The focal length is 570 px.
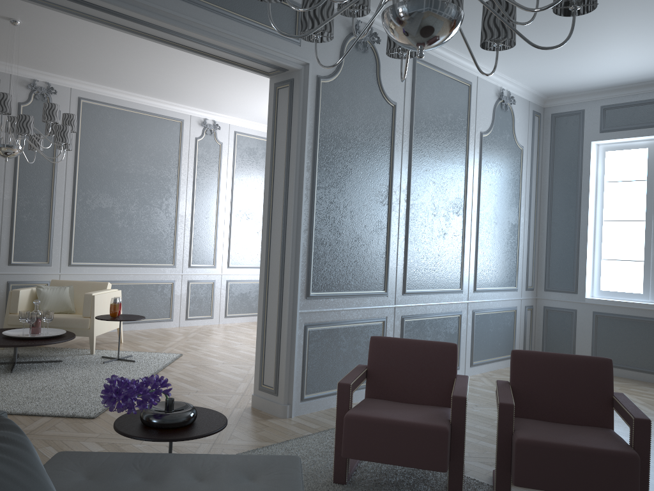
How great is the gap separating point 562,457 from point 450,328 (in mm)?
2633

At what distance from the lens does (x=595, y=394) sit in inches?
102

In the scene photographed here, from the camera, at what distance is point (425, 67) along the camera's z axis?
448 cm

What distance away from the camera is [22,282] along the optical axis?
5789 mm

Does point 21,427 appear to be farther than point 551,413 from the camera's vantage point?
Yes

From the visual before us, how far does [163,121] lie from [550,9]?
183 inches

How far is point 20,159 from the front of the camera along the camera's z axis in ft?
18.9

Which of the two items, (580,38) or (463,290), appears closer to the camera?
(580,38)

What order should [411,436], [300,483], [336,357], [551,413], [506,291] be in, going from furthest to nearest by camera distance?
[506,291] > [336,357] > [551,413] > [411,436] > [300,483]

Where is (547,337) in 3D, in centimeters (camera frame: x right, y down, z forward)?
(226, 104, 583)

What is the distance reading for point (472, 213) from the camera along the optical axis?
198 inches

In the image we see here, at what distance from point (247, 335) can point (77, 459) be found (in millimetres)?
4888

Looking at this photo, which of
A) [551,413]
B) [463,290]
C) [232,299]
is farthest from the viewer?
[232,299]

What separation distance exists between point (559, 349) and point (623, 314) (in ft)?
2.36

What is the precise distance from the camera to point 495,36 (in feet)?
6.17

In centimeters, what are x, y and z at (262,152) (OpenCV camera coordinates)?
(-91, -116, 794)

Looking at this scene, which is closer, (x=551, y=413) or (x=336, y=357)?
(x=551, y=413)

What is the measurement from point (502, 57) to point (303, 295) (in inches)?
108

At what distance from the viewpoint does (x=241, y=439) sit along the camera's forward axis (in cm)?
311

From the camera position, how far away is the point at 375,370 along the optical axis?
2889 mm

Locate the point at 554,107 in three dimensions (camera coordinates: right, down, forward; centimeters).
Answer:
(237, -133, 589)

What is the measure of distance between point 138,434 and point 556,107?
534 centimetres

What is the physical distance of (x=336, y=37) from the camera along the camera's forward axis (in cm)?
377
